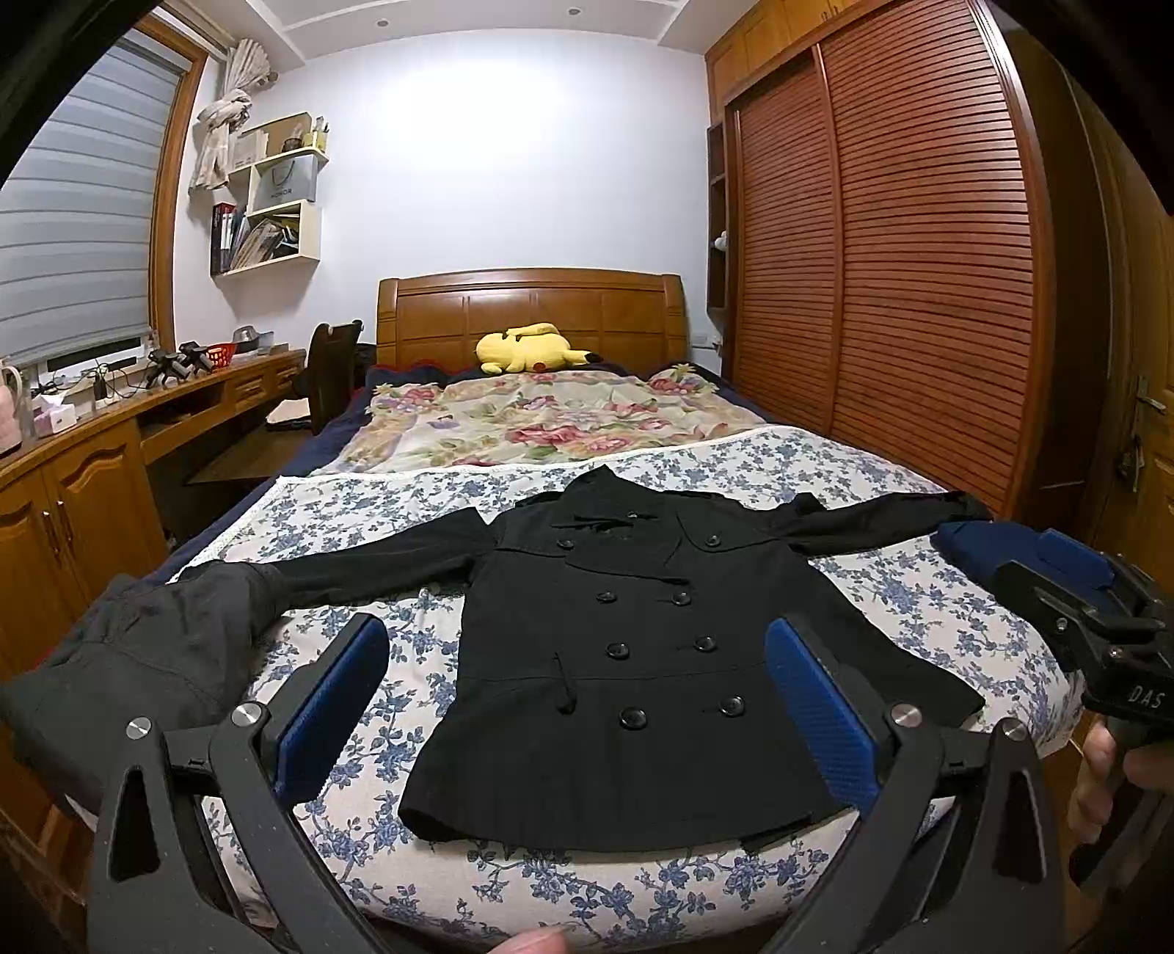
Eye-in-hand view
Question: If a scanner read this picture from top to bottom, which of the yellow plush toy at (536,346) or the large black buttoned coat at (617,713) would get scanned last?
Answer: The large black buttoned coat

Question: Would the large black buttoned coat at (617,713) lead if the large black buttoned coat at (617,713) and the yellow plush toy at (536,346) got reeled in toward the camera together?
Answer: Yes

Question: In OpenGL-style texture coordinates with v = 0 at the bottom of the image, which has the smaller v, the large black buttoned coat at (617,713) or the yellow plush toy at (536,346)?
Answer: The large black buttoned coat

